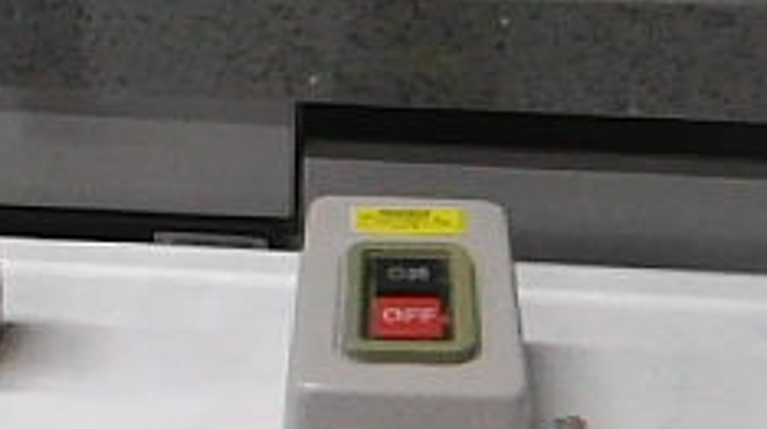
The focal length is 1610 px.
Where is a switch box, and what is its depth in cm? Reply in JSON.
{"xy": [404, 388], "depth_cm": 37.9}
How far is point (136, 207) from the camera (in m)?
0.56
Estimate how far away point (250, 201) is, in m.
0.55
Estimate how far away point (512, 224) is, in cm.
54.0
